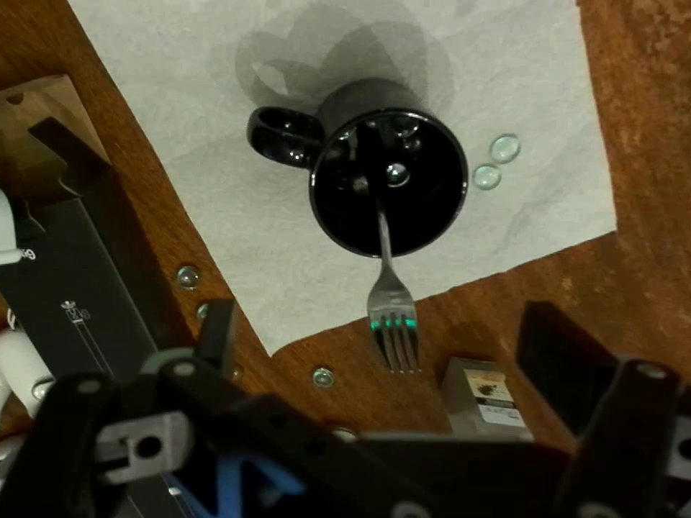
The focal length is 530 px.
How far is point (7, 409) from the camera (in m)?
0.477
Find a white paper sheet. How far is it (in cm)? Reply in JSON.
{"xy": [212, 58], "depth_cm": 33.7}
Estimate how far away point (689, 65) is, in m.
0.328
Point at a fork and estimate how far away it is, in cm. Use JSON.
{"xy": [391, 304], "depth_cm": 27.2}
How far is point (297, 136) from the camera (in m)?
0.285
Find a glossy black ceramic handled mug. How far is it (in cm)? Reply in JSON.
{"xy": [376, 150], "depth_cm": 31.3}
